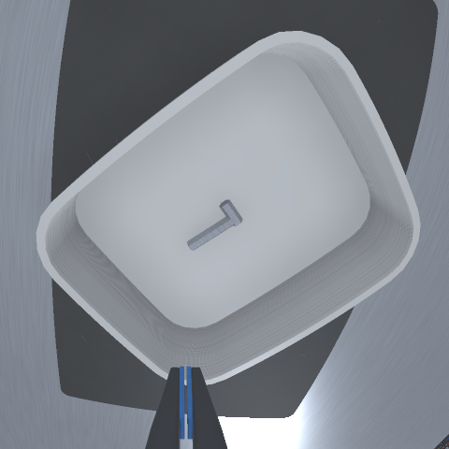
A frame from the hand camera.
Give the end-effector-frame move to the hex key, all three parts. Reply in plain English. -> 2.2 cm right, 0.9 cm up and 11.4 cm forward to reach the hex key.
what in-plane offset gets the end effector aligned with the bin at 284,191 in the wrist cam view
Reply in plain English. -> Shift 6.5 cm right and 3.1 cm up.
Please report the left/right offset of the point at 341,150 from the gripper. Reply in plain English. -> Probably 10.2 cm right.
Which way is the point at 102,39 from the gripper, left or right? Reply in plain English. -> It's left for the point at 102,39.
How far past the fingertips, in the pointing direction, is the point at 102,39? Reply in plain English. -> 12.3 cm forward.
